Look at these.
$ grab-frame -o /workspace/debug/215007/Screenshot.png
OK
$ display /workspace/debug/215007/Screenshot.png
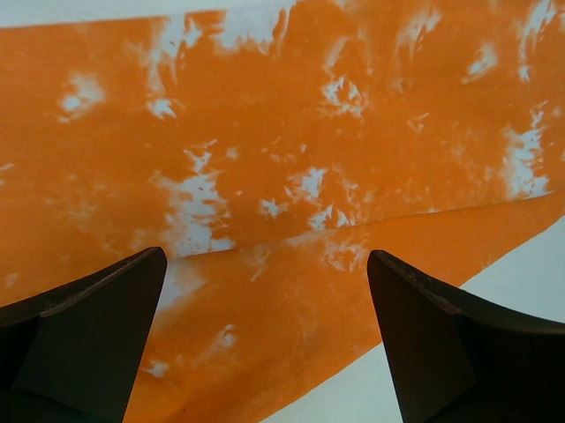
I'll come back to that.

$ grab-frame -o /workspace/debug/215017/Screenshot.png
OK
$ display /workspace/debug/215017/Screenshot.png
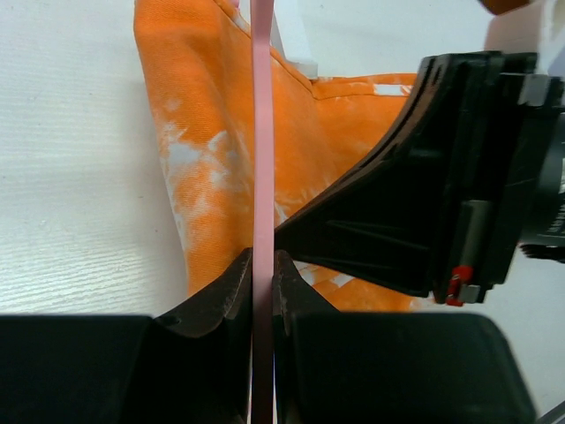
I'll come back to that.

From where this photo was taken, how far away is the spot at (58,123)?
23 cm
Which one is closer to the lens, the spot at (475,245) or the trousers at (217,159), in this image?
The spot at (475,245)
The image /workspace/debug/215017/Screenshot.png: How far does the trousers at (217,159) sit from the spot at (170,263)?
10 cm
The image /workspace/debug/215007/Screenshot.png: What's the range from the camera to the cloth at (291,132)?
24 cm
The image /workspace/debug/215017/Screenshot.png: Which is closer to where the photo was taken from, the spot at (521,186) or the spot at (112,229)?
The spot at (521,186)
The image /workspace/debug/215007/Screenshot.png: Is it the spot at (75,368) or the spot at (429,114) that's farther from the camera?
The spot at (429,114)
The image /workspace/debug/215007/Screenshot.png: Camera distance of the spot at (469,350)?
7 cm
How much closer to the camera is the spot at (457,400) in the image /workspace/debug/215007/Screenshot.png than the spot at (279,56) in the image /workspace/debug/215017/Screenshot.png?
19 cm
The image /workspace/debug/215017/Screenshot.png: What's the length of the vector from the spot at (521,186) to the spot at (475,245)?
3 cm
